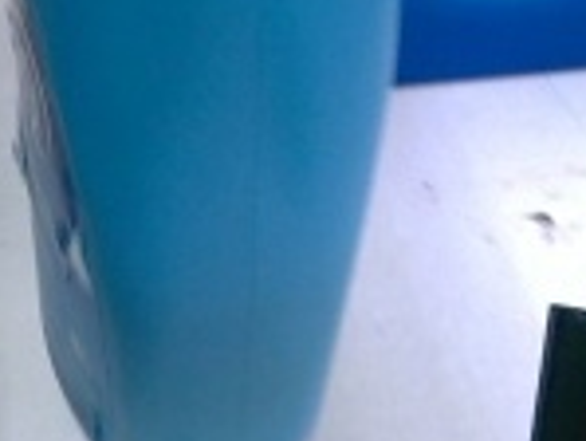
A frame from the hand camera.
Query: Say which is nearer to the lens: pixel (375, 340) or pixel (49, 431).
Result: pixel (49, 431)
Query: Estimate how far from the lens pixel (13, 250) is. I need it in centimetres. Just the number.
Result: 28.7
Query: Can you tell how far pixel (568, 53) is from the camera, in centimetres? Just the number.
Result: 38.7
